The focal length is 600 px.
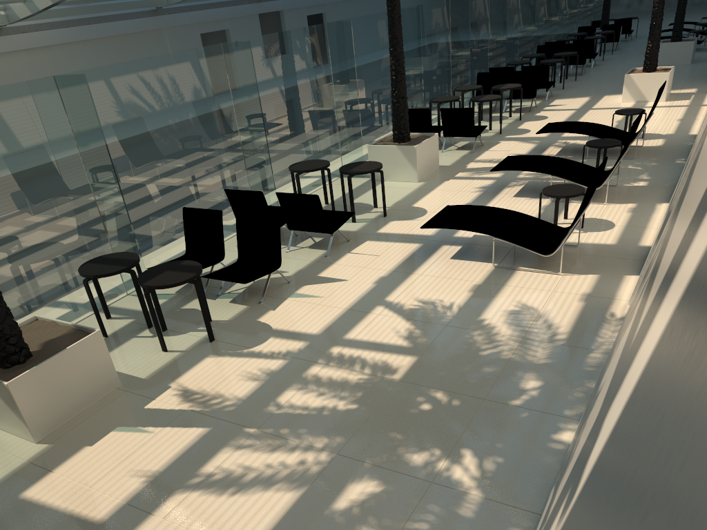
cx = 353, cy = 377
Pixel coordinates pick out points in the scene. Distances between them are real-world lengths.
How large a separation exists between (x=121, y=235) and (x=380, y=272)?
3267 millimetres

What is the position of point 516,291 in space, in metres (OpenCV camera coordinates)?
(1.87, -0.98, 6.92)

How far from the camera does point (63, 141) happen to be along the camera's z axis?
6.83m

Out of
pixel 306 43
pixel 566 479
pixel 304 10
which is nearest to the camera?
pixel 566 479

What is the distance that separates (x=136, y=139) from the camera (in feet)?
25.2

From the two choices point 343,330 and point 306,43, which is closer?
point 343,330

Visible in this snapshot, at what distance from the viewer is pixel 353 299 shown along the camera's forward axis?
7.20 meters

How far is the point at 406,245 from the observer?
849cm

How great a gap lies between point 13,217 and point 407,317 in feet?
14.5

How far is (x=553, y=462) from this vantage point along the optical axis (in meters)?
4.48

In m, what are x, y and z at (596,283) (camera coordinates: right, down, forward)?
(2.77, -1.06, 6.86)

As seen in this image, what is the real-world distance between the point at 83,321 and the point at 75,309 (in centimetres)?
18

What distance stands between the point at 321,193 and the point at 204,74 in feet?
10.5

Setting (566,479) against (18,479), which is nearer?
(566,479)

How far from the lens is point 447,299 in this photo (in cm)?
694

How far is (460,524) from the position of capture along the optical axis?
407cm

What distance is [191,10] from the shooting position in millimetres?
22555

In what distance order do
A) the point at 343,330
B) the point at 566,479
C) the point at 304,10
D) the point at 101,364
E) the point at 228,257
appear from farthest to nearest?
the point at 304,10
the point at 228,257
the point at 343,330
the point at 101,364
the point at 566,479

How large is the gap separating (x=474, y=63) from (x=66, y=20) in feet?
41.2

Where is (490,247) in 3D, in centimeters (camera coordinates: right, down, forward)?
(184, -175, 810)

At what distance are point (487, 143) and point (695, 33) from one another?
1610 cm

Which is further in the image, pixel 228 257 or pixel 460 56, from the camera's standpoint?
pixel 460 56

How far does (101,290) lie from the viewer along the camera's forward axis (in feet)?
23.9
